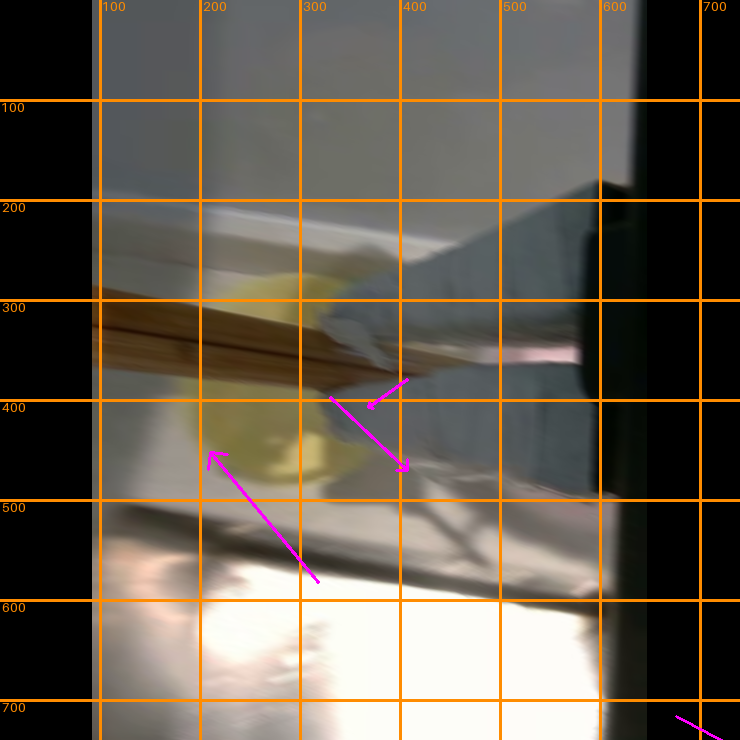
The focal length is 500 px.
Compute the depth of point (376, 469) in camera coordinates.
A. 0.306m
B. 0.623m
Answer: A
